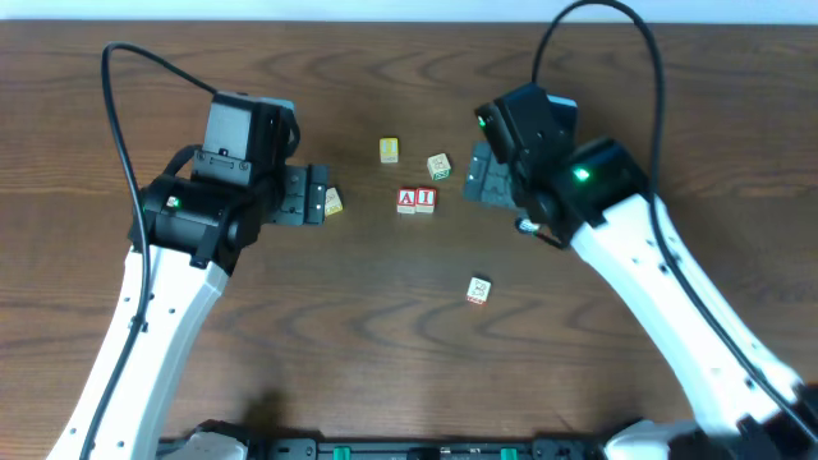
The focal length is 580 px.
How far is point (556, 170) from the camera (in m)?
0.467
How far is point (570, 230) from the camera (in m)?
0.475
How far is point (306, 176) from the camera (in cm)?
62.0
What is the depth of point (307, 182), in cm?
62.1
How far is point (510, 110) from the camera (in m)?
0.505
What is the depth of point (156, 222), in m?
0.441
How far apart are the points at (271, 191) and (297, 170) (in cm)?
5.5
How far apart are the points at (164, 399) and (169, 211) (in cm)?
14.0
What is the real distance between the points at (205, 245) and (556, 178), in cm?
27.5
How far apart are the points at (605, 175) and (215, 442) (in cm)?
50.0
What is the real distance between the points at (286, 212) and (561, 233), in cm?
29.4
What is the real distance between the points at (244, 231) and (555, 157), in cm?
27.3
